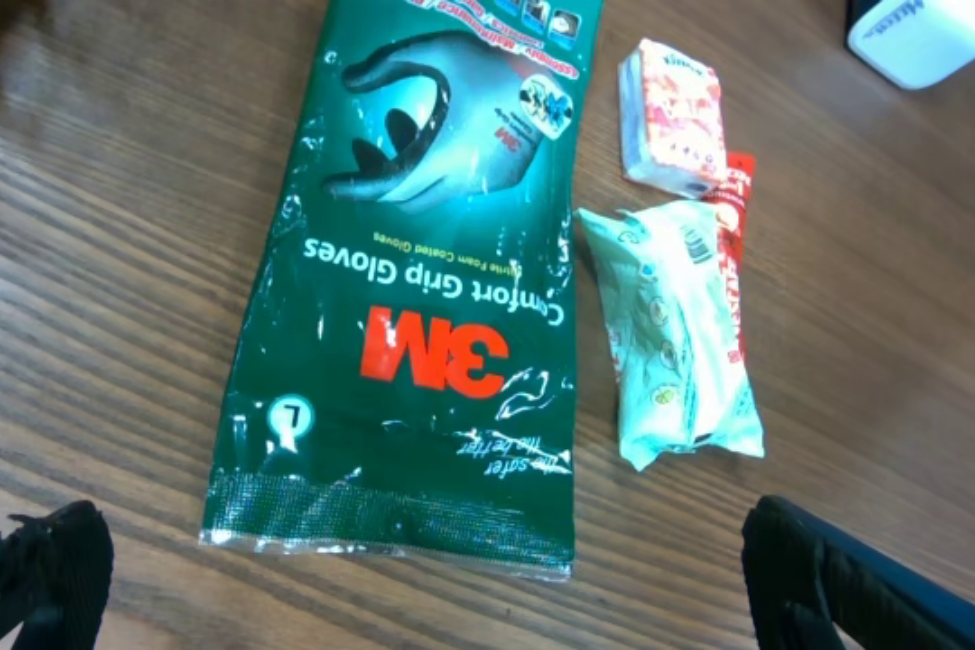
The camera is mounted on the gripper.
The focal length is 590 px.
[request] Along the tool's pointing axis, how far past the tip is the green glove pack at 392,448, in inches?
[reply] 4.1 inches
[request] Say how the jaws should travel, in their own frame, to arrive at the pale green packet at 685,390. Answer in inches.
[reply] right 4.1 inches, down 2.3 inches, forward 5.4 inches
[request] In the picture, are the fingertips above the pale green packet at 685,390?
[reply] no
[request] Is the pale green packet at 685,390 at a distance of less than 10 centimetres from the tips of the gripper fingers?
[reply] no
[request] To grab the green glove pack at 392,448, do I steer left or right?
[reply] left
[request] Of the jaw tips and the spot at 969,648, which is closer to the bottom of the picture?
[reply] the spot at 969,648
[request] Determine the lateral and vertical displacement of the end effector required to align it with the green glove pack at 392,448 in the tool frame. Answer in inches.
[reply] left 0.7 inches, down 2.5 inches
